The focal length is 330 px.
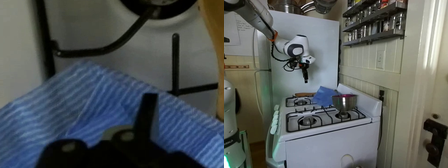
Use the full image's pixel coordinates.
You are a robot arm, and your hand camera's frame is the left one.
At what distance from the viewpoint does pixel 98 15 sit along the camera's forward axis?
0.317 metres

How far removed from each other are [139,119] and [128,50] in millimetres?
212

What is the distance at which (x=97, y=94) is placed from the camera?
30.5 centimetres

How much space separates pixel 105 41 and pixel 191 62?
9.7cm

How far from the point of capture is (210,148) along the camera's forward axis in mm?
327

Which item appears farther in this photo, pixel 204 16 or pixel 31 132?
pixel 31 132

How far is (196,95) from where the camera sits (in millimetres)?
361

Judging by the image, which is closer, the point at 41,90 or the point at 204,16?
the point at 204,16

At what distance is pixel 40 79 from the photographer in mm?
321

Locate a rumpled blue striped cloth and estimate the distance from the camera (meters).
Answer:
[52, 116], 0.321 meters

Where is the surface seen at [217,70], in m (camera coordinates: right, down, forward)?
(0.119, -0.015, 0.358)

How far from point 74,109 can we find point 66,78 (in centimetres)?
3.0

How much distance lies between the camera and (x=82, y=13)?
1.025 ft

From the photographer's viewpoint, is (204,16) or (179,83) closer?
(204,16)

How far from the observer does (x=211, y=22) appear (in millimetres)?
276

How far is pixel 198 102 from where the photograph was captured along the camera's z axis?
36.4 cm

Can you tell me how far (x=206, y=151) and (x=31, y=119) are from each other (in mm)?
172

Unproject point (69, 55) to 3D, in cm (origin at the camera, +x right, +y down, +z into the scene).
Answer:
(-3.7, -2.6, 30.9)
